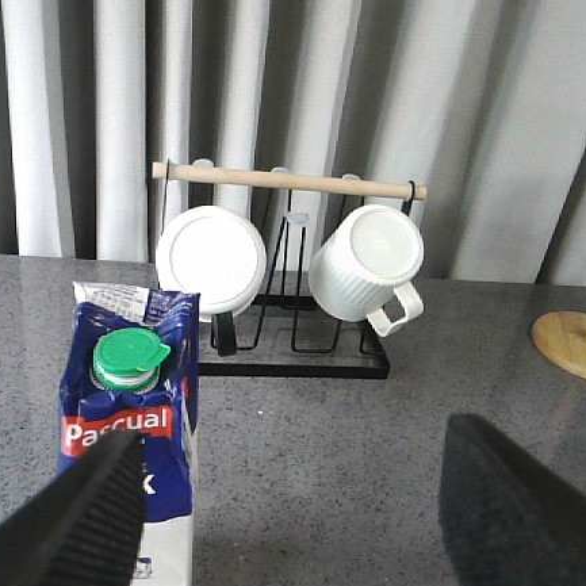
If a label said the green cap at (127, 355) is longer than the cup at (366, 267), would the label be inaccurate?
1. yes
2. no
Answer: 1.
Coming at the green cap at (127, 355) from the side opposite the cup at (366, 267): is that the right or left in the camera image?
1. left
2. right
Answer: 1.
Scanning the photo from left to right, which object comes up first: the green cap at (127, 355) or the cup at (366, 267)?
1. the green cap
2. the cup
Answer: 1.
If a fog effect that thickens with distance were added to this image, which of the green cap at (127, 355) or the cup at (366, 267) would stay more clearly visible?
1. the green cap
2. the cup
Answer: 1.
